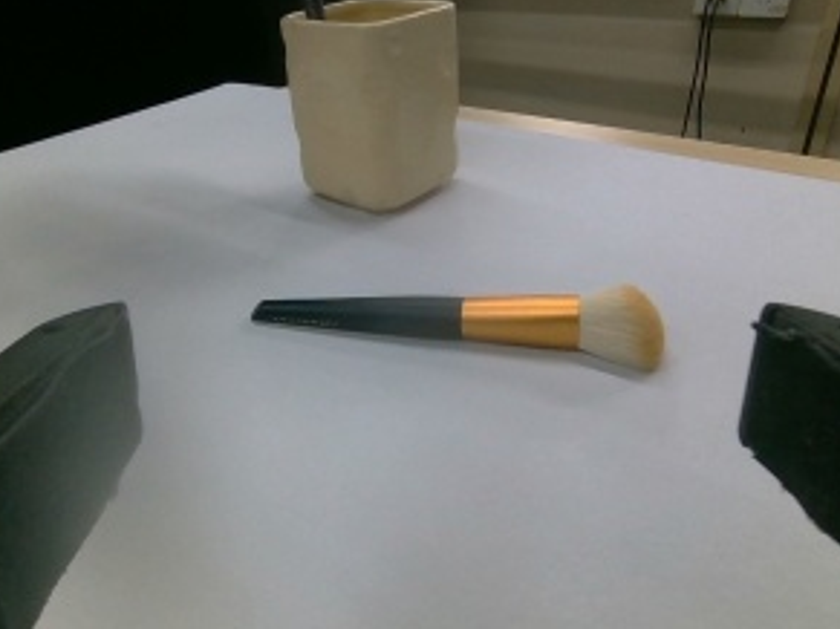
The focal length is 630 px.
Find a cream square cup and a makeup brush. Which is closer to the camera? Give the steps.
Cream square cup: at (373, 70), depth ≈ 32.6 cm
Makeup brush: at (607, 324), depth ≈ 23.7 cm
Depths: 23.7 < 32.6
Answer: makeup brush
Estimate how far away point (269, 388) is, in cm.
24.7
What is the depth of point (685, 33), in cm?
133.9
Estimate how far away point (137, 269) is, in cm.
34.0
